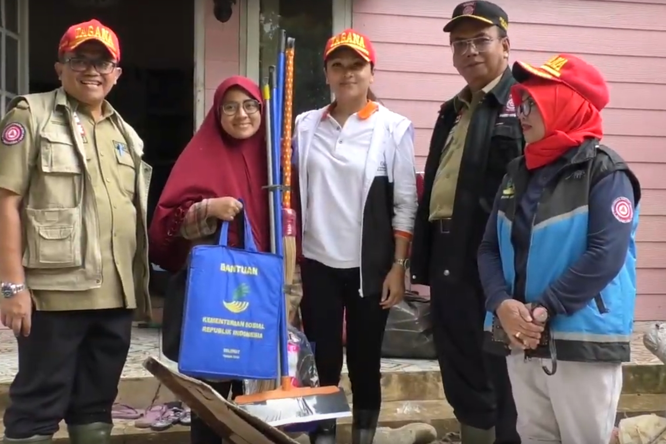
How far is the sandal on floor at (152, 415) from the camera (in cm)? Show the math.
Endpoints: (138, 427), (163, 403)
Actual span ≈ 16.3 cm
Span in the image = √((163 - 138)² + (427 - 403)²) = 35 px
Focal length ≈ 710 px
Depth = focal length × actual span / span in the image = 710 × 16.3 / 35 = 330.7 cm
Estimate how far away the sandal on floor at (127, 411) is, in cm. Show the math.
Endpoints: (111, 410), (144, 412)
Actual span ≈ 15.5 cm
Span in the image = √((144 - 111)² + (412 - 410)²) = 33 px
Depth = focal length × actual span / span in the image = 710 × 15.5 / 33 = 333.5 cm
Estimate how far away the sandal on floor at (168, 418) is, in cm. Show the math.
Endpoints: (154, 430), (181, 408)
Actual span ≈ 16.2 cm
Span in the image = √((181 - 154)² + (430 - 408)²) = 35 px
Depth = focal length × actual span / span in the image = 710 × 16.2 / 35 = 328.6 cm
